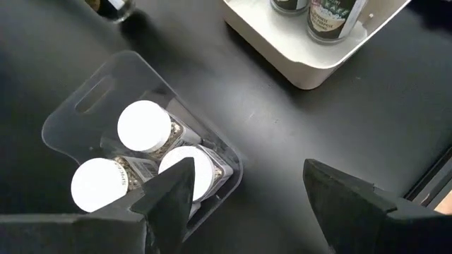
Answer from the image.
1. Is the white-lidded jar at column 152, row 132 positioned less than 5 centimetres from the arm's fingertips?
No.
